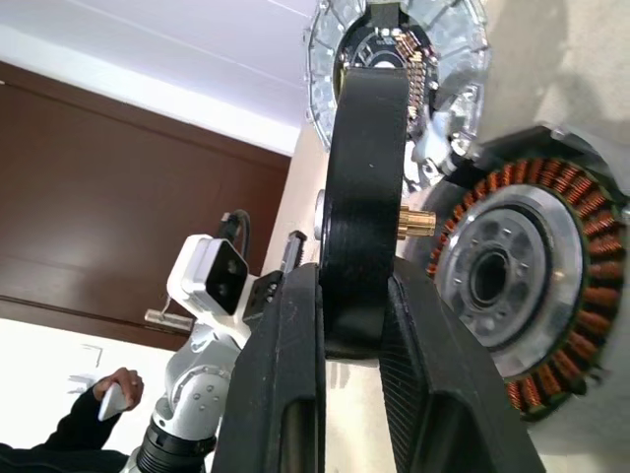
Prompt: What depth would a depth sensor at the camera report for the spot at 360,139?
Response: 0.085m

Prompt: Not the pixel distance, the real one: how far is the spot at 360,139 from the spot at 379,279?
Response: 0.030m

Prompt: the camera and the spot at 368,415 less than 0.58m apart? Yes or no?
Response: yes

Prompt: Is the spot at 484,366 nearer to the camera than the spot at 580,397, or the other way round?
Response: the spot at 484,366

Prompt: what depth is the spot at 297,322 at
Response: 0.070m

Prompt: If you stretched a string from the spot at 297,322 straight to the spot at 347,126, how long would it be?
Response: 0.045m

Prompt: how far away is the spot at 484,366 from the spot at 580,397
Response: 0.060m

